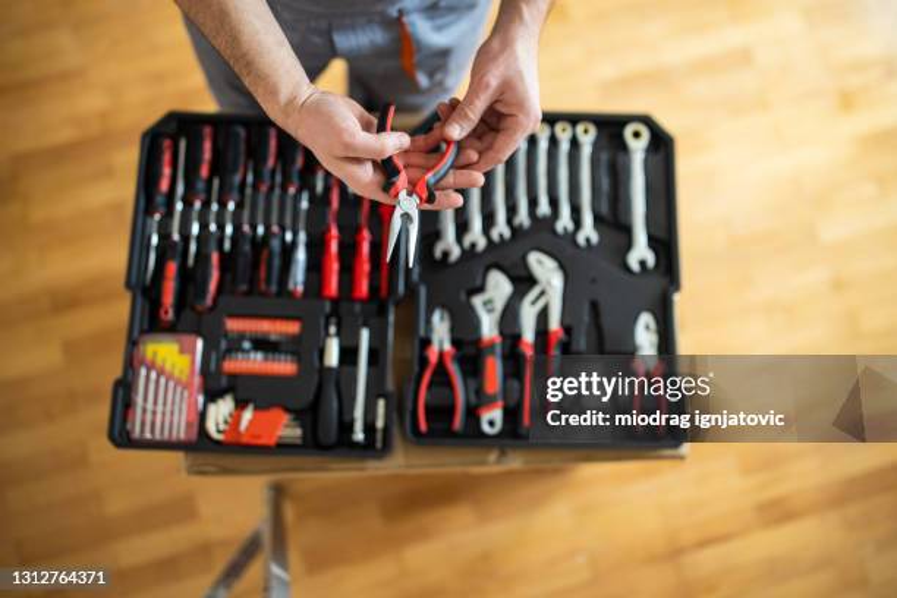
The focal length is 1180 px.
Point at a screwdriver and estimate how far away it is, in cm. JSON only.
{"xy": [173, 249], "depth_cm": 141.9}
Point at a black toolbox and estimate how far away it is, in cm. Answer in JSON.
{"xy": [425, 285], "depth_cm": 142.9}
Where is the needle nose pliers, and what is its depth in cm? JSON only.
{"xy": [402, 189], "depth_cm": 123.9}
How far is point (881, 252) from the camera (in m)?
1.84
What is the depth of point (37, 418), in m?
1.77
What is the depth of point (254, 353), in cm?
139.8
